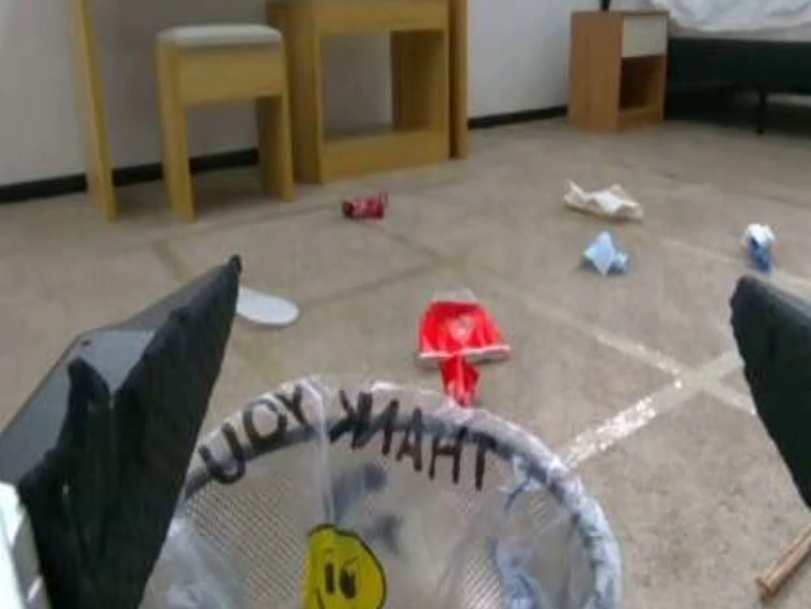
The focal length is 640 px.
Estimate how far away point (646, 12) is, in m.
3.078
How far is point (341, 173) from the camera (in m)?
2.320
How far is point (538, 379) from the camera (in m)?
1.063
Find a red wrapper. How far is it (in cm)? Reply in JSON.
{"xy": [365, 207], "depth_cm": 187.5}
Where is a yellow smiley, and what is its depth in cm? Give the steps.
Pixel: (343, 600)
Opposite edges: (305, 589), (385, 595)
Apparent span = √((385 − 305)² + (595 − 589)²) = 80 px
Actual span ≈ 5.1 cm
Depth = focal length × actual span ÷ apparent span = 640 × 5.1 ÷ 80 = 40.8 cm
